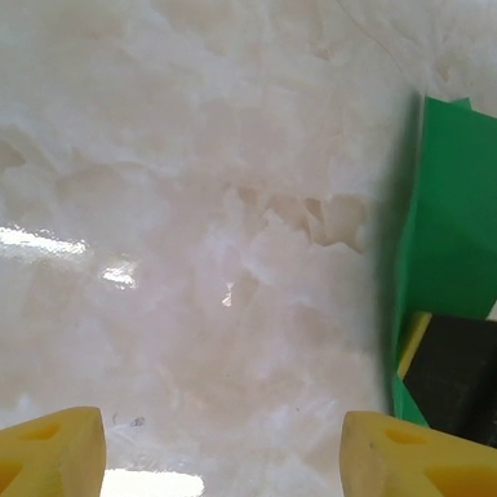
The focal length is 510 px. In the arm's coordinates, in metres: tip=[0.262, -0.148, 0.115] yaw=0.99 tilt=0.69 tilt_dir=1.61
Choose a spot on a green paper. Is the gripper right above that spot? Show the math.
Green paper: at (493, 173)
Spot straight below the gripper: (62, 325)
Offset right in the picture ≈ 0.200 m
Offset up in the picture ≈ 0.060 m
Picture right, in the arm's axes = (cos(yaw), sin(yaw)) = (cos(0.99), sin(0.99)) = (0.549, 0.836)
Picture up, in the arm's axes = (-sin(yaw), cos(yaw)) = (-0.836, 0.549)
Move = offset right × picture right + offset up × picture up = 0.200 × (0.549, 0.836) + 0.060 × (-0.836, 0.549) = (0.060, 0.200) m
Target = tip + move = (0.262, -0.148) + (0.060, 0.200) = (0.322, 0.052) m
Length of the move = √(0.060² + 0.200²) = 0.209 m
Lined up (within 0.02 m)? 0.209 ≥ 0.02, so no
